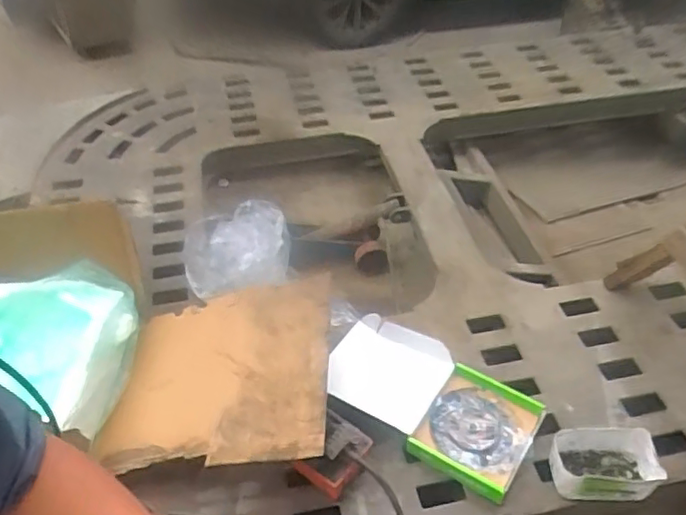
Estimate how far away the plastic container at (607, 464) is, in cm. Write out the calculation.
Opposite edges: (550, 471), (666, 471)
Physical size ≈ 25.1 cm
Size in the image = 666 − 550 = 116 px
Focal length ≈ 600 px
Depth = focal length × physical size ÷ size in the image = 600 × 25.1 ÷ 116 = 129.8 cm
